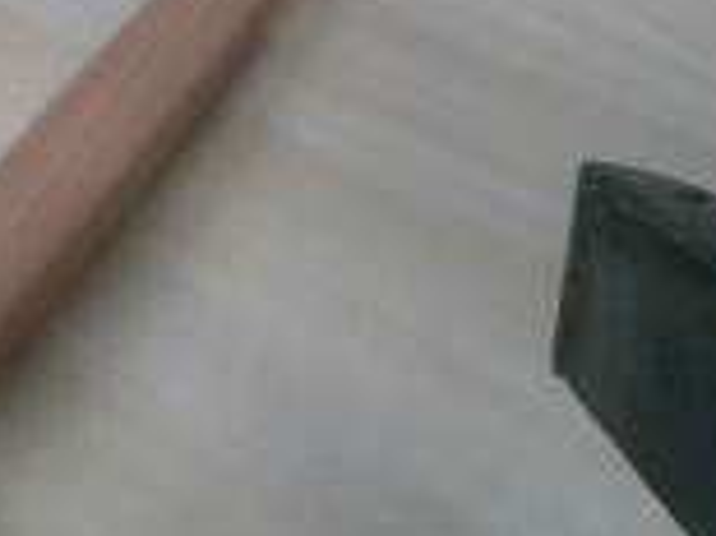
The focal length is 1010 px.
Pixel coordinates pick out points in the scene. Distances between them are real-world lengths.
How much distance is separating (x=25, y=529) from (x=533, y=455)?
77mm

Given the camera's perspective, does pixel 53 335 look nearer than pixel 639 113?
Yes

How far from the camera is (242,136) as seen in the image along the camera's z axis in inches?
7.07

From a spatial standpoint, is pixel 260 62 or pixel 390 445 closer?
pixel 390 445

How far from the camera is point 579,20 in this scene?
19.4 centimetres

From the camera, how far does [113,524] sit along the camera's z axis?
0.152 meters

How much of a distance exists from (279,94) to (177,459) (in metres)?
0.068

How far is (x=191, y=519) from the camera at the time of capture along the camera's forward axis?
0.502 feet

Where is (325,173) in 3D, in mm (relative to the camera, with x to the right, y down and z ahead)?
(-6, -17, 178)

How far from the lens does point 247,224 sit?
173mm

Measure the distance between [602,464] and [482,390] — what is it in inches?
0.76

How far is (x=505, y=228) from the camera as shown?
17.6cm

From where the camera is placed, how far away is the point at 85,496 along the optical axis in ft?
0.502

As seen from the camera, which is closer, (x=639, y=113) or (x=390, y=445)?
(x=390, y=445)

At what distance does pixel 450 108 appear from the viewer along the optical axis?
0.185 meters

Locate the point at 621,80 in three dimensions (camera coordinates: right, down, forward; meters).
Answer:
(0.045, -0.034, 0.189)

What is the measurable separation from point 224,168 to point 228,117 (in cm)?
1.1

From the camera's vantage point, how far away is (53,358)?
0.527ft

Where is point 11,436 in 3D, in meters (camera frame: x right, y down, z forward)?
(-0.055, 0.027, 0.155)

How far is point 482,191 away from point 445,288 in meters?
0.019

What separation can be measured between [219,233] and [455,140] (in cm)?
4.5
